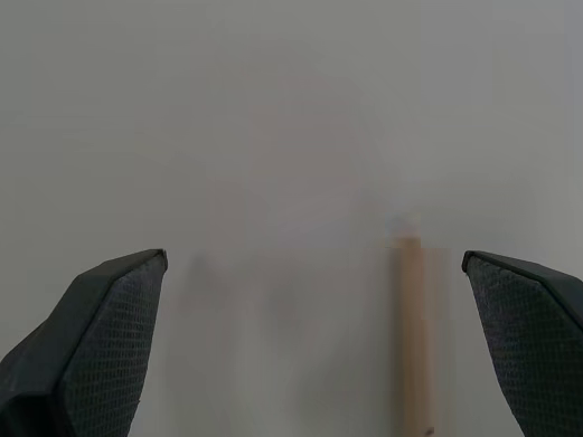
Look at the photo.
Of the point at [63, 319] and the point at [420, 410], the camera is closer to the point at [63, 319].
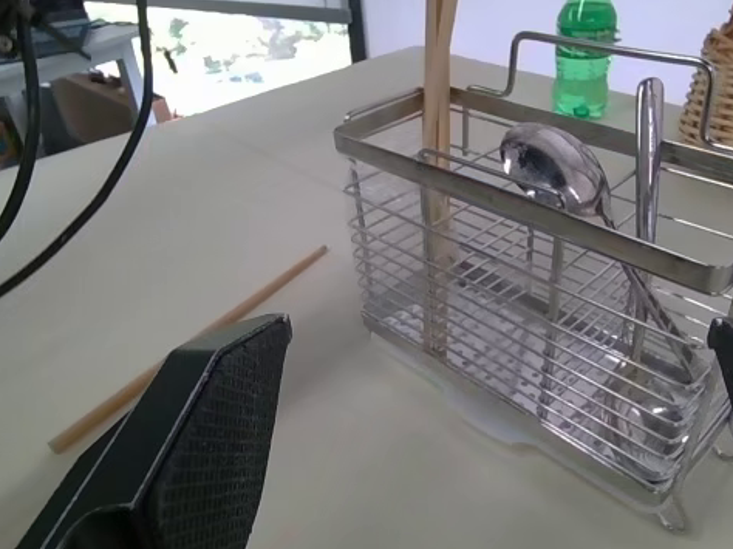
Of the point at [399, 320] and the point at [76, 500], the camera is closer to the point at [76, 500].
